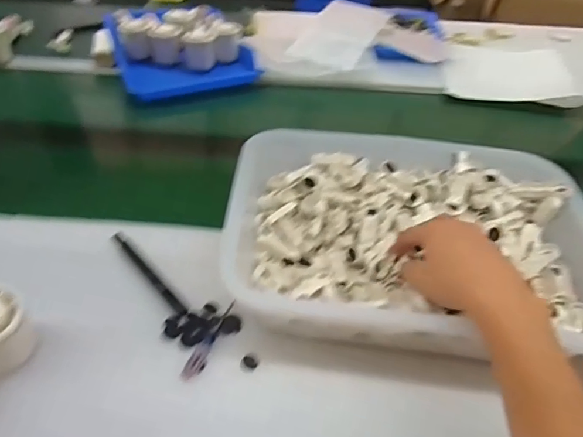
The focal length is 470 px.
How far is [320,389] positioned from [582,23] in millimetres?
2506

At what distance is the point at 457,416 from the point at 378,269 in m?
0.143

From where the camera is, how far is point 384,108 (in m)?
1.190

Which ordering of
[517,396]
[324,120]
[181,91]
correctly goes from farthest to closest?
[324,120] > [181,91] > [517,396]

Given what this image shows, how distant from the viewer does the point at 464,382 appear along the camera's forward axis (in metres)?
0.434

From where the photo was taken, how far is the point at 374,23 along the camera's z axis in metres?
0.978

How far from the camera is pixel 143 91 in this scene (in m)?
0.758

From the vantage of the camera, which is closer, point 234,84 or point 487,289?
point 487,289

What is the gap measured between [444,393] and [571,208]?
0.770 ft

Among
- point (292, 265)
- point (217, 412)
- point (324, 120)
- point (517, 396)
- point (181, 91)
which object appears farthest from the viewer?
point (324, 120)

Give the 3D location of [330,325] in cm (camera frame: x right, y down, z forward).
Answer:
(3.4, 9.6, 43.4)

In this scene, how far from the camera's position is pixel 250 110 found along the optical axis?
116.6cm

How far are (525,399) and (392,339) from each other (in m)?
0.121

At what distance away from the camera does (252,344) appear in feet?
1.450

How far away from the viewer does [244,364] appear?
42.9 cm

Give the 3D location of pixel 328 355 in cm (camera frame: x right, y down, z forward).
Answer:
(3.2, 12.6, 44.6)

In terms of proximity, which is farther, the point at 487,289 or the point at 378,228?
the point at 378,228

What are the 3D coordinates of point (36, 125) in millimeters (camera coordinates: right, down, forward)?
(-471, -172, 807)

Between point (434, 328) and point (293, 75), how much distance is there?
0.551m

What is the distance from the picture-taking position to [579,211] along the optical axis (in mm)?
507

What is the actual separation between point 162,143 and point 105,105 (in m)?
0.182

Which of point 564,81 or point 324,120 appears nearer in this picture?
point 564,81

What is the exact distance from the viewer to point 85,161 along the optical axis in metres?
0.929
